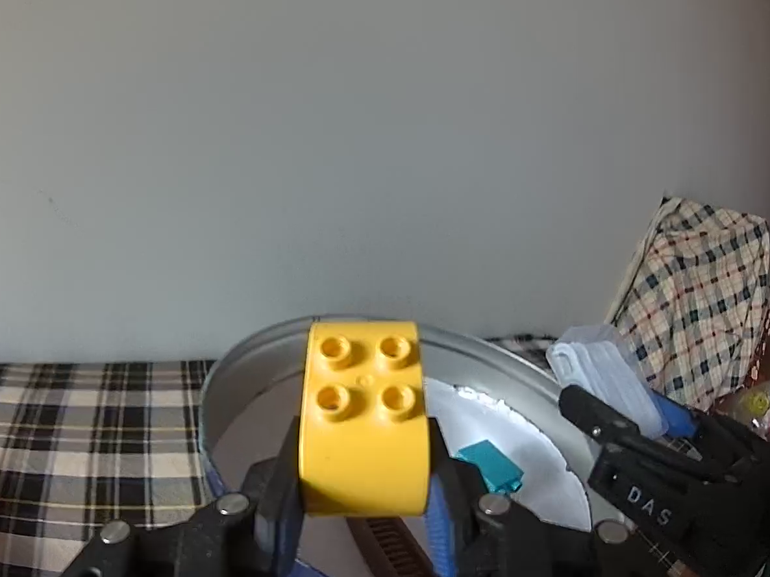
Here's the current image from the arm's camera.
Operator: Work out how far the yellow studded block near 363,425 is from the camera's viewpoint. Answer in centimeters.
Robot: 9.7 cm
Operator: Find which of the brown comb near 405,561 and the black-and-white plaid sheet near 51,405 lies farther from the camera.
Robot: The black-and-white plaid sheet
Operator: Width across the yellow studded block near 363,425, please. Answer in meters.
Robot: 0.032 m
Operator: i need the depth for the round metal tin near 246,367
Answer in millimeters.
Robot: 277 mm
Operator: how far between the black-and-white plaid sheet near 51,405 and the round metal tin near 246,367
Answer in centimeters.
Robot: 17.2 cm
